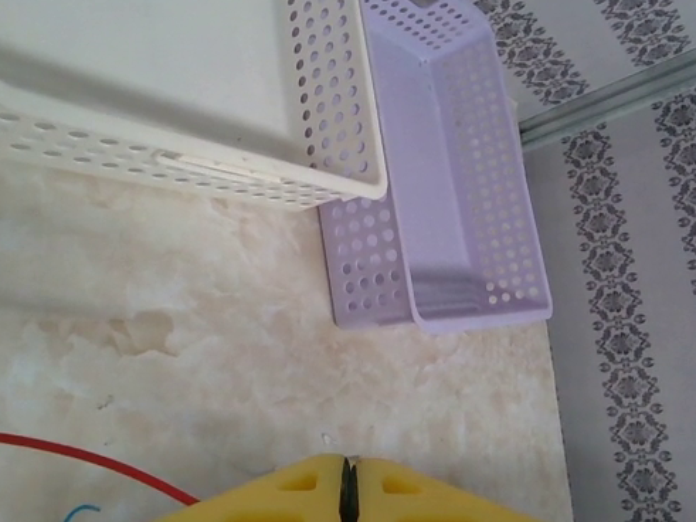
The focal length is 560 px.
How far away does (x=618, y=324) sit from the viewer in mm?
770

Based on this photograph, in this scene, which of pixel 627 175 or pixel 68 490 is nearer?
pixel 68 490

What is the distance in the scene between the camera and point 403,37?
0.609 m

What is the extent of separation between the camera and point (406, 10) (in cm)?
56.8

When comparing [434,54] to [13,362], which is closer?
[13,362]

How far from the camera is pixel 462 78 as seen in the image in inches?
25.21

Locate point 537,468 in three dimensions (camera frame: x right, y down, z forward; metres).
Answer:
(0.222, 0.243, 0.641)

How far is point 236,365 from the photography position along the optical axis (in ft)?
1.177

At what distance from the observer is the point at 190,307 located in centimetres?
34.3

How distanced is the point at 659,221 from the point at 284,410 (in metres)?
0.627

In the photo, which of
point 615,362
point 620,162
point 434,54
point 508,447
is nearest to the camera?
point 508,447

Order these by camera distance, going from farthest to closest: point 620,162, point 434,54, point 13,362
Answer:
point 620,162 → point 434,54 → point 13,362

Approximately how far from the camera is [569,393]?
792mm

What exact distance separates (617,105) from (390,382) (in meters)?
0.600

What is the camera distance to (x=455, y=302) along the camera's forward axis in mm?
567

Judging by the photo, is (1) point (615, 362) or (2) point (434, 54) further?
(1) point (615, 362)

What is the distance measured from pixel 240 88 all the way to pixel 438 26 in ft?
0.939

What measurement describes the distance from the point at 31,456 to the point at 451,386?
38.1cm

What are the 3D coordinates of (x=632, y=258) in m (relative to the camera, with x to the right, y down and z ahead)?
(0.398, -0.003, 0.776)

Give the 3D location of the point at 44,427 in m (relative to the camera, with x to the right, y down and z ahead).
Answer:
(-0.147, 0.081, 0.265)

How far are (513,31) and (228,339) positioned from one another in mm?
569

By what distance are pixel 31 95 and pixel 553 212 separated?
0.787m

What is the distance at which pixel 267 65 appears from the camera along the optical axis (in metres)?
0.446
